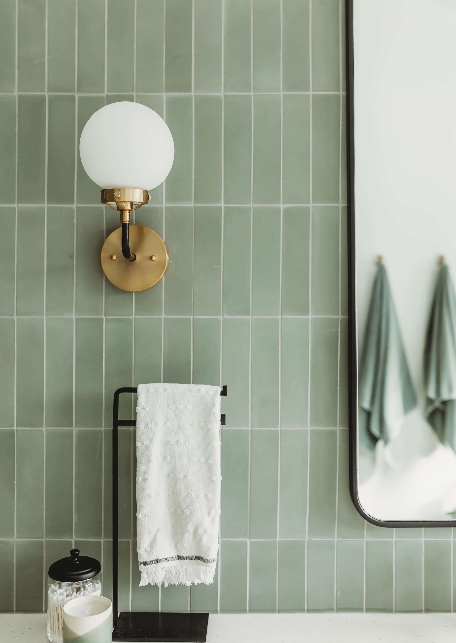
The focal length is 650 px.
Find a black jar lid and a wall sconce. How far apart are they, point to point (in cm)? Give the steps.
Black jar lid: pixel (74, 568), depth ≈ 110.0 cm
Wall sconce: pixel (127, 186), depth ≈ 110.1 cm
Gap in the image plane ≈ 65.4 cm
Depth gap = 110.1 − 110.0 = 0.1 cm
Straight-line distance = √(gap in the image plane² + depth gap²) = √(65.4² + 0.1²) = 65.4 cm
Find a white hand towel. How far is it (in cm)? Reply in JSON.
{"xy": [177, 482], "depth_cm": 115.3}
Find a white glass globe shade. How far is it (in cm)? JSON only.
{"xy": [127, 146], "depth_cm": 107.0}
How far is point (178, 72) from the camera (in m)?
1.211
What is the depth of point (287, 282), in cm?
122.0
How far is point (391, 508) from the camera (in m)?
1.212
